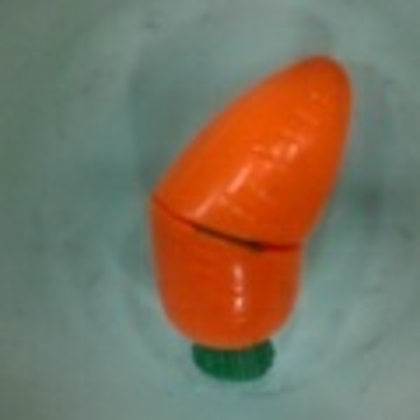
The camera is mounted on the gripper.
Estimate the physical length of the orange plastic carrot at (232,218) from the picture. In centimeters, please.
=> 6.2 cm
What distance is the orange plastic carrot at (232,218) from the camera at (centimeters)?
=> 10.5 cm
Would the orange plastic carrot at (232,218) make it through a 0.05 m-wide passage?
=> Yes
